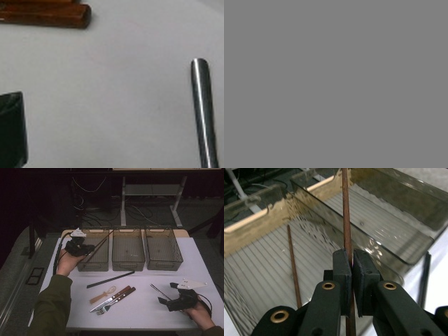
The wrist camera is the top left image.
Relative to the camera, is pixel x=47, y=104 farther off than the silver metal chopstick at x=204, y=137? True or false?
true
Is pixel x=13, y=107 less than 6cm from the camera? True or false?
false
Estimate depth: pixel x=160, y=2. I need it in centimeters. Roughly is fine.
21cm
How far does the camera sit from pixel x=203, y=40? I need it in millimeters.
178mm
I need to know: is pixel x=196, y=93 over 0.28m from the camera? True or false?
false
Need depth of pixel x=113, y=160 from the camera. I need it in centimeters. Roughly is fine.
14cm
